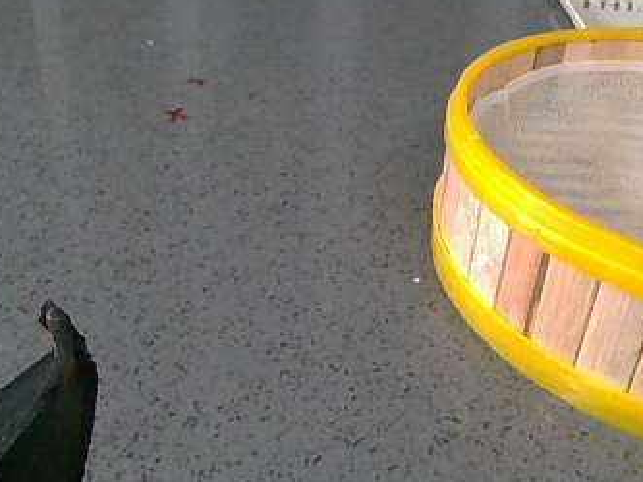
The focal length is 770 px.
1. What's the depth of the surface at (107,430) in this frame, in cm?
24.7 cm
2. how far away is the speckled grey table at (112,214) from the camera in this shot
(Unit: cm)
34.8 cm
3. How far from the camera would you say the surface at (520,265) is, in cm?
25.7 cm
4. Tell me the distance between the camera and the surface at (236,187). (Unit: cm)
36.9 cm
5. Checking: how far is the surface at (348,149) from my camera right now, in cm?
40.5 cm
6. please estimate depth for the surface at (640,280)
(Unit: cm)
22.5 cm
